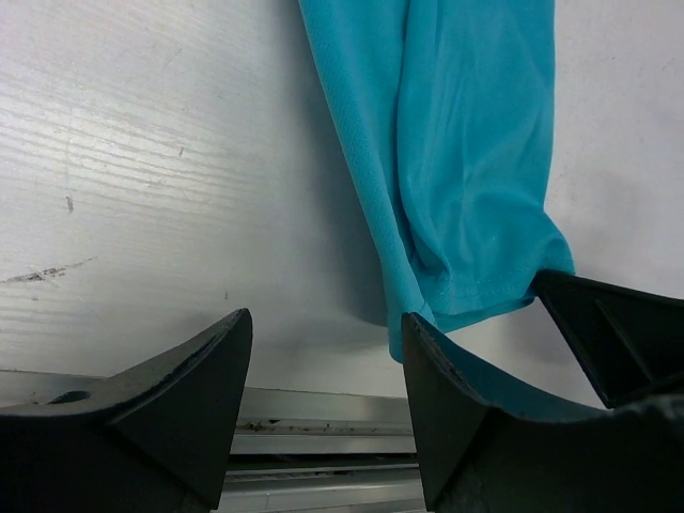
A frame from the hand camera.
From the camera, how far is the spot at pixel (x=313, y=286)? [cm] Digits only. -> 21.1
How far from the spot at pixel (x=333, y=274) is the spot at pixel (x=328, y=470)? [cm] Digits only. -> 10.9
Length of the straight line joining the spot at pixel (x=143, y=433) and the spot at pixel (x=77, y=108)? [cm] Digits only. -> 14.4
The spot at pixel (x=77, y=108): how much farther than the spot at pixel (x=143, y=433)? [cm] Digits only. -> 9.2
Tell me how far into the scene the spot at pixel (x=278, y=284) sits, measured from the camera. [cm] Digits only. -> 20.2
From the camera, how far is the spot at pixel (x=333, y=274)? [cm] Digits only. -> 21.6
